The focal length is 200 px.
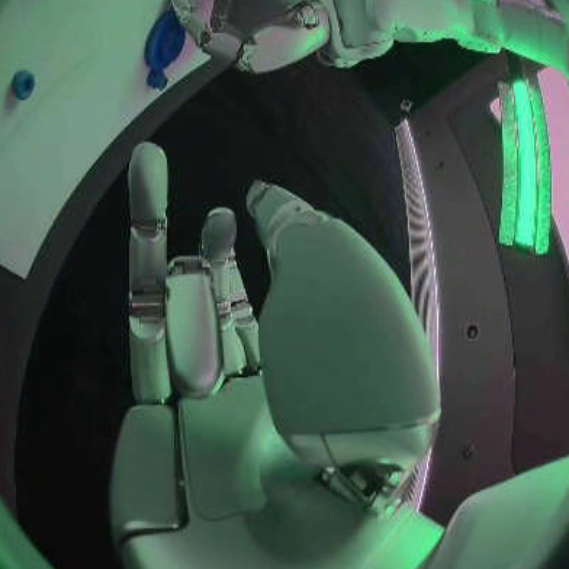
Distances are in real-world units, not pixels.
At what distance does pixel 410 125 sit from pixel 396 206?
1.381 meters

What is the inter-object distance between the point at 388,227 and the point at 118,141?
6.386 ft

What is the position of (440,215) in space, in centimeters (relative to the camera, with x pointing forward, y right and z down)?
(162.4, 166.3, -53.9)

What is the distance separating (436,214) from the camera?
5.503ft

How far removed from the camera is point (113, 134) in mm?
145

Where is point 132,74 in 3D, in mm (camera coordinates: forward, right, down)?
(116, -162, -174)

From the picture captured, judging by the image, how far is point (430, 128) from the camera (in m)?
1.822

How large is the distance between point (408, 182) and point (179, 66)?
2.733m

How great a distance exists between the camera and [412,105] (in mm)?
2053

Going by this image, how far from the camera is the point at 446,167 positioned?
159.5cm

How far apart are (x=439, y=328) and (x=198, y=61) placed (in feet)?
6.735

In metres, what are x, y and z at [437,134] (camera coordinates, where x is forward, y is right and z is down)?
(1.716, 1.981, -1.464)

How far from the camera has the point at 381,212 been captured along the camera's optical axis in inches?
63.30

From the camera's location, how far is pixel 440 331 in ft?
4.624

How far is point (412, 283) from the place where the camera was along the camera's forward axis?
5.924 ft

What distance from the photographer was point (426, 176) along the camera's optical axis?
73.17 inches
